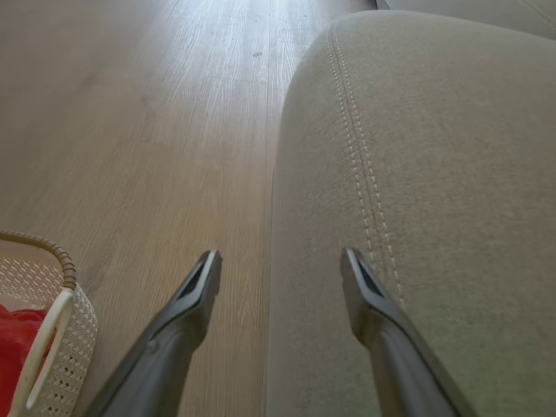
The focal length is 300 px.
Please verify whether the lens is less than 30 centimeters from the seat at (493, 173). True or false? true
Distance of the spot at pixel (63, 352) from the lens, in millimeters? Estimated at 281 millimeters.
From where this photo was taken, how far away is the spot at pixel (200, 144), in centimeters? 65.7 centimeters or so.
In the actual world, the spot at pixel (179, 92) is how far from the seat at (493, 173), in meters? About 0.766 meters apart.
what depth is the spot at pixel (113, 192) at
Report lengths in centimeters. Roughly 55.2 centimeters.
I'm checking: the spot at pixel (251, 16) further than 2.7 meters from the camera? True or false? false
